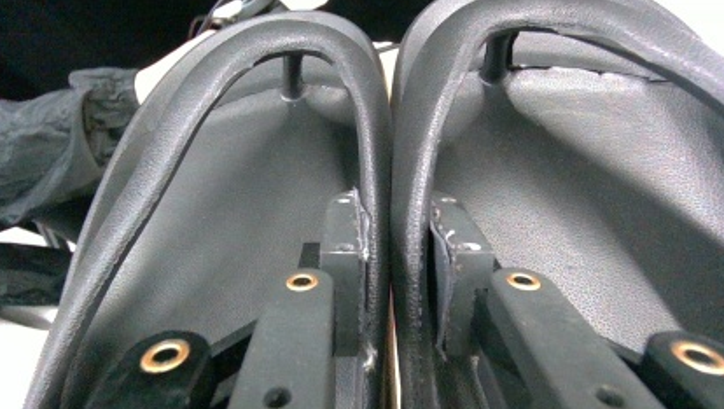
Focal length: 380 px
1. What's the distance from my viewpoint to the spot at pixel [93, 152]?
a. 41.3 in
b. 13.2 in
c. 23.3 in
b
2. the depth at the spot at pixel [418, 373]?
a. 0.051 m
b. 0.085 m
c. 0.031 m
b
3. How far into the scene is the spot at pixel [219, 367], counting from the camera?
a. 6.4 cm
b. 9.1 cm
a
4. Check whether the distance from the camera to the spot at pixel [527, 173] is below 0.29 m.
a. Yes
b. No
a
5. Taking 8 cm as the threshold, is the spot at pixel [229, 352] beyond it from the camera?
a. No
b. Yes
a
